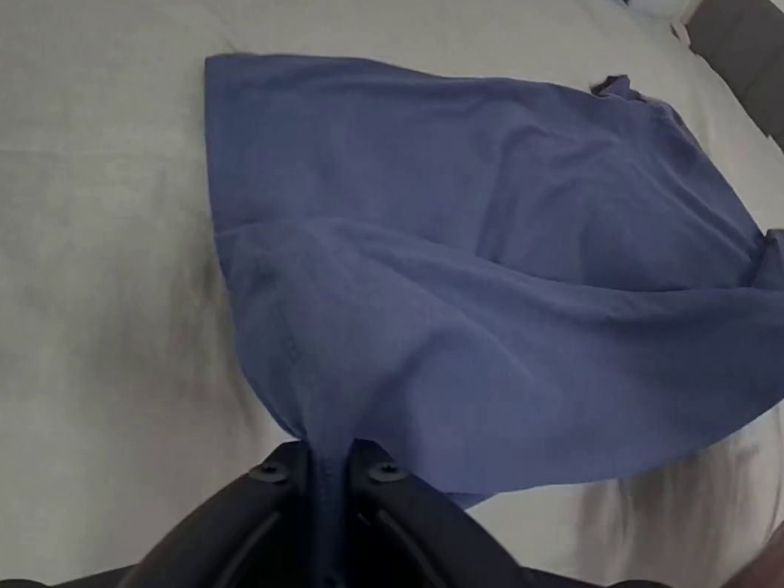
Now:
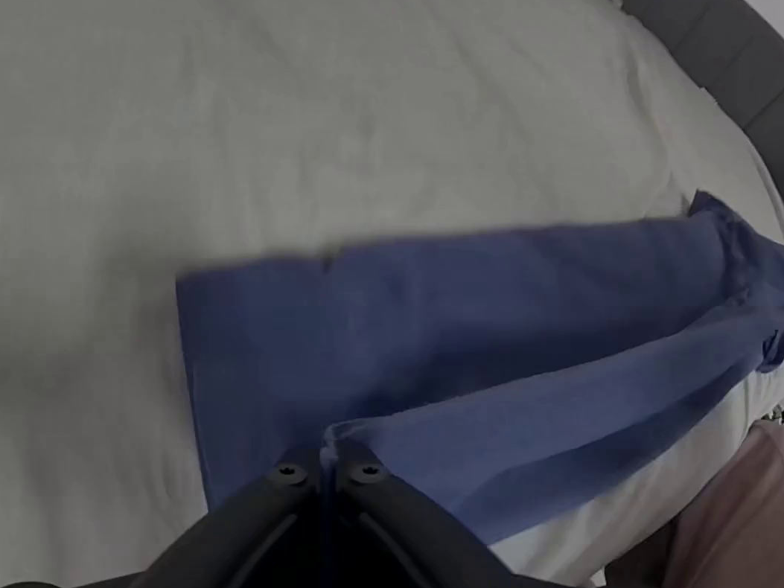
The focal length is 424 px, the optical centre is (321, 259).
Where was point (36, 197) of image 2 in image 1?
[83, 348]
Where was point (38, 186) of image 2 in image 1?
[83, 335]
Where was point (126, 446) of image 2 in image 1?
hidden
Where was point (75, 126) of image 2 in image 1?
[117, 266]
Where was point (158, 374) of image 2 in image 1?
hidden
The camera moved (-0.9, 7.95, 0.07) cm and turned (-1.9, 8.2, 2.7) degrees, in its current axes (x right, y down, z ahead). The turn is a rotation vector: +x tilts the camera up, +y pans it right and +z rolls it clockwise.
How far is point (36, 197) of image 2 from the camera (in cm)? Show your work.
Same point in image 1: (83, 348)
Lens distortion: too large to triangulate
Estimated depth ≈ 18.3 cm
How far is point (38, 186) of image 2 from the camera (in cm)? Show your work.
Same point in image 1: (83, 335)
Lens distortion: too large to triangulate
Estimated depth ≈ 18.6 cm
